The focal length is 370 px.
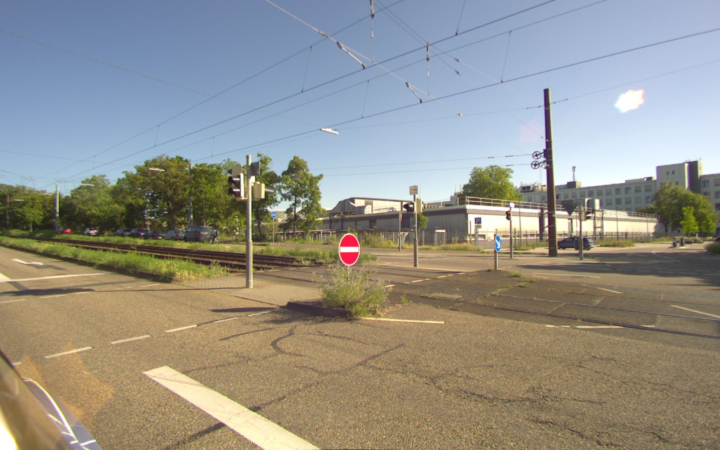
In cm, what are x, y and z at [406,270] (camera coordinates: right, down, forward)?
(190, 165, 1370)

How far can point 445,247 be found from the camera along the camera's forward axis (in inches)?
1325

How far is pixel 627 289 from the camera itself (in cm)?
906

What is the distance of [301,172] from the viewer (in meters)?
46.1

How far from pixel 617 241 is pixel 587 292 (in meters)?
53.7

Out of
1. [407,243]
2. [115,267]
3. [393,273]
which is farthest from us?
[407,243]

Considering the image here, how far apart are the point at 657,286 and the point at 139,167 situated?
248 feet

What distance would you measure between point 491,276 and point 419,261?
301 inches

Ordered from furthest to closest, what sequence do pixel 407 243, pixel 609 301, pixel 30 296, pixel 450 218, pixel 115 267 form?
pixel 450 218
pixel 407 243
pixel 115 267
pixel 30 296
pixel 609 301

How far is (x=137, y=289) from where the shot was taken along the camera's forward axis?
30.9 feet

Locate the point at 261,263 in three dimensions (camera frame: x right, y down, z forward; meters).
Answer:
(-4.20, 1.73, 16.88)

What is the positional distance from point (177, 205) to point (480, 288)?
62.4 m

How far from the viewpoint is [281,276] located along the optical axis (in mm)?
11717

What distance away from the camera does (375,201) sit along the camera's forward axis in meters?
79.6

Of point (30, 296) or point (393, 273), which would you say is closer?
point (30, 296)

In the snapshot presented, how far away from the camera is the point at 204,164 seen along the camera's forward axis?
5537cm

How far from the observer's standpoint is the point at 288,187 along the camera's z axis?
41.2 m

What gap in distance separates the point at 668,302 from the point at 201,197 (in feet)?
177

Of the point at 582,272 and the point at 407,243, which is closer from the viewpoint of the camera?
the point at 582,272

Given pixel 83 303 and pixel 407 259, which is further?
pixel 407 259

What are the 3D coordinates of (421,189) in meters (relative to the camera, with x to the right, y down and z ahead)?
(2.70, -1.33, 15.14)

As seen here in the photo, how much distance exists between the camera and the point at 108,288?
9756 mm

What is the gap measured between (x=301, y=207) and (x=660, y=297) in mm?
39725
